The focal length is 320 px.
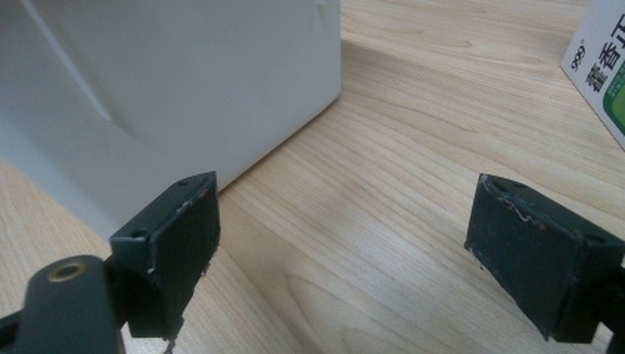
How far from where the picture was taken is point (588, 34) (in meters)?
0.184

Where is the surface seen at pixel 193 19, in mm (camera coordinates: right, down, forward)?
(-41, -54, 110)

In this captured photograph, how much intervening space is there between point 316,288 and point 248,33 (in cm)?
10.7

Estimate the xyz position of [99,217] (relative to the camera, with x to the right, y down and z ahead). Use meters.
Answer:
(-0.082, 0.016, 0.122)

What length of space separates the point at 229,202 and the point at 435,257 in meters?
0.100

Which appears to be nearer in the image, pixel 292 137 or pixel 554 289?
pixel 554 289

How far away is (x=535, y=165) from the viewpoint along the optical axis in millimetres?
158

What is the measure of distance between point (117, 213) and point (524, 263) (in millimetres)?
134

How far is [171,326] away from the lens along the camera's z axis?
7.0cm

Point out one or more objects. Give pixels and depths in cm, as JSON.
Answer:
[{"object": "box wall", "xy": [170, 81], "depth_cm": 11.4}]

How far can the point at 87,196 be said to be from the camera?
0.114m

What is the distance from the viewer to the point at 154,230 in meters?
0.064

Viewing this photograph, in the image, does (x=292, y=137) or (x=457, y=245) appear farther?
(x=292, y=137)

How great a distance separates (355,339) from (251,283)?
4.7cm

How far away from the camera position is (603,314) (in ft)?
0.207

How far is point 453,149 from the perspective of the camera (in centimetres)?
17.1

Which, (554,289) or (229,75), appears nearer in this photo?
(554,289)

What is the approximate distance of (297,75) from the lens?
167mm
